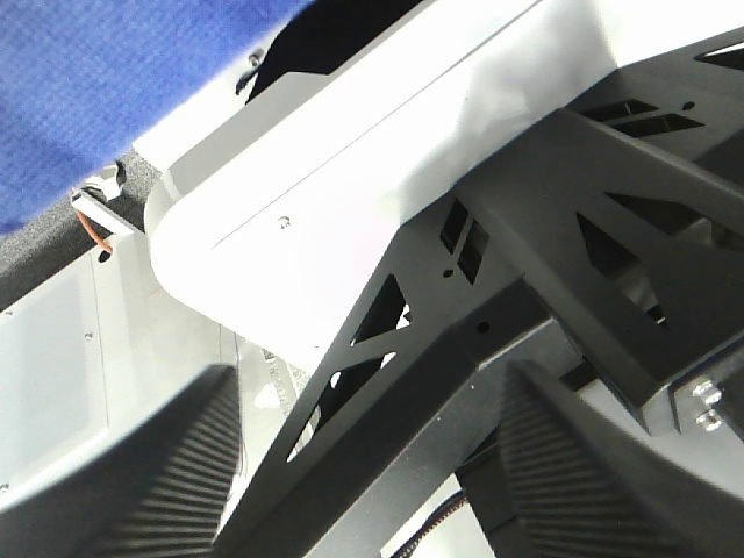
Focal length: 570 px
With respect to the gripper tips, the lateral displacement of the towel near (x=117, y=94) is 0.043 m to the left.
As shown by the wrist cam, the gripper reaches the towel near (x=117, y=94) in aim by moving up.
